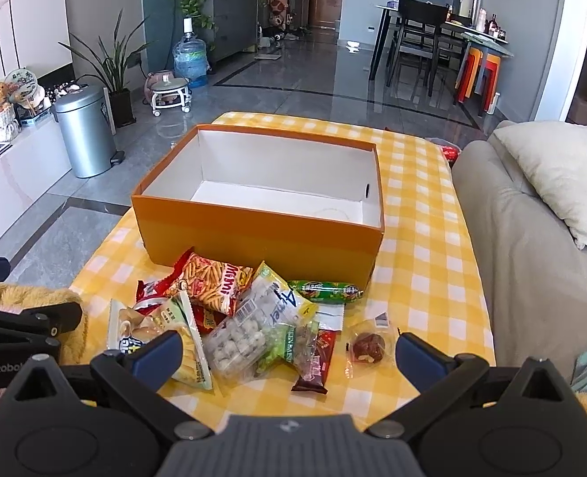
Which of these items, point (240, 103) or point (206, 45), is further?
point (206, 45)

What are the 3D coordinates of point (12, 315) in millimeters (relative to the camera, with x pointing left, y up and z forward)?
(130, -33, 109)

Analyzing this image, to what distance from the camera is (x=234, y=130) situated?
0.500 m

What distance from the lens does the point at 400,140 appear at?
0.763 m

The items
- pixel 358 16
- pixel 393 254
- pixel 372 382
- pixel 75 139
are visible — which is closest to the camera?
pixel 372 382

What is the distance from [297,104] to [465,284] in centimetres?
189.4

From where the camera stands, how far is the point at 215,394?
0.979 ft

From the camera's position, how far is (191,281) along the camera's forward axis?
1.089 feet

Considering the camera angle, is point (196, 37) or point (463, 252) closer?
point (463, 252)

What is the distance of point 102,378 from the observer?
0.225 ft

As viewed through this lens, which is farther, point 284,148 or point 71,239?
point 71,239

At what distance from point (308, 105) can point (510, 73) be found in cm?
178.0

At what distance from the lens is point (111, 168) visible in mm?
1372

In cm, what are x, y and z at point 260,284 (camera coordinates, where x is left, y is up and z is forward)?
(3.5, -5.0, 35.8)

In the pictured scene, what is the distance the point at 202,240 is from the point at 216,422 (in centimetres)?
20.2

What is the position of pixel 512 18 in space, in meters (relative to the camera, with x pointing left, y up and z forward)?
(-1.897, 1.956, 1.932)

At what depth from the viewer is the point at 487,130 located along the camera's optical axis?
2105 mm

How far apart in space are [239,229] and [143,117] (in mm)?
1863

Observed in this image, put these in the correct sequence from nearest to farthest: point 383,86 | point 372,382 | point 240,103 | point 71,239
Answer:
1. point 372,382
2. point 71,239
3. point 240,103
4. point 383,86

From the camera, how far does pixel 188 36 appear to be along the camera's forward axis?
2.049m

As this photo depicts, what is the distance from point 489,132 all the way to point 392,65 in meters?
1.072

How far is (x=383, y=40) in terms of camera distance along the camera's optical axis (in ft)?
8.813

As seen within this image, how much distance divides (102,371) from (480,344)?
411 mm
